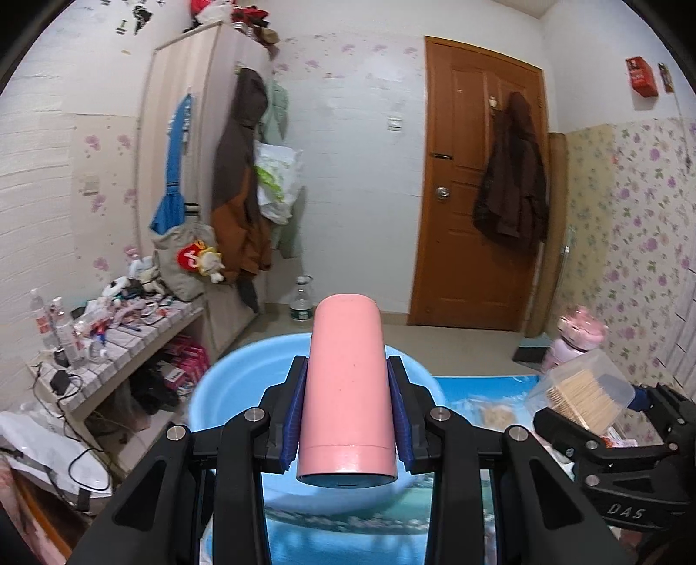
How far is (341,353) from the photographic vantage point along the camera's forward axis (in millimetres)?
107

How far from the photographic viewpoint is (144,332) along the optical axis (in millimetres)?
683

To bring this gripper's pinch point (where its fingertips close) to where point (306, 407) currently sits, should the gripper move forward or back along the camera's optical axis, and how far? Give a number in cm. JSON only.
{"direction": "back", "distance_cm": 3.7}

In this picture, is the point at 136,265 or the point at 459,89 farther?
the point at 459,89

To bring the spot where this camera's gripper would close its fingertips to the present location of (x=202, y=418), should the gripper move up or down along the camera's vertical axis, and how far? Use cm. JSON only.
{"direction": "down", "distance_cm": 7.6}

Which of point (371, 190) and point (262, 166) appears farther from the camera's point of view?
point (371, 190)

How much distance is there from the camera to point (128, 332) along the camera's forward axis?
0.663 metres

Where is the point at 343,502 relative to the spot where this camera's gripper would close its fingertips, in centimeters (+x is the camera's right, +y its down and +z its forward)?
(-0.2, 10.4, 0.9)

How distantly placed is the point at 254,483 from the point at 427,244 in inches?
64.32

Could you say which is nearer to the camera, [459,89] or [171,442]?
[171,442]

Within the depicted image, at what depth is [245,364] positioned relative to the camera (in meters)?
0.290

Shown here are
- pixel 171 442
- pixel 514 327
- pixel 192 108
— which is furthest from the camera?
pixel 514 327

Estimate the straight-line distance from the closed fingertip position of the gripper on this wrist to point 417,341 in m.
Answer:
1.522

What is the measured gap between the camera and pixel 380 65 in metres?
1.182

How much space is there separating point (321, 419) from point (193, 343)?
121.3cm

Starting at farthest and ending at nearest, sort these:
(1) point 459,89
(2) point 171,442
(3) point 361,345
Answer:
(1) point 459,89 → (3) point 361,345 → (2) point 171,442

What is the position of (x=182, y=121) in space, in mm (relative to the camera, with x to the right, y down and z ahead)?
(-639, -673, 725)

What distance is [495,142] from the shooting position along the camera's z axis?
1.221 metres

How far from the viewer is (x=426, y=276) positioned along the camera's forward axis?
1631 mm

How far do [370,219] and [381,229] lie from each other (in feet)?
0.299

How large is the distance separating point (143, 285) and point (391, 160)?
143.0 cm

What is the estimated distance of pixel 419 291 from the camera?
1.670 meters

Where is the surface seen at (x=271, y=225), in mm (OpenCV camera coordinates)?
(-352, -320, 1180)

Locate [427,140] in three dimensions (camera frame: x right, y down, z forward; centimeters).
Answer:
(47.2, -91.0, 133.5)

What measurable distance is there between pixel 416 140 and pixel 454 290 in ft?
3.197

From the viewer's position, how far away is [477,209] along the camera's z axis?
1.399 metres

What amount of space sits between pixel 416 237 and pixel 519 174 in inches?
30.12
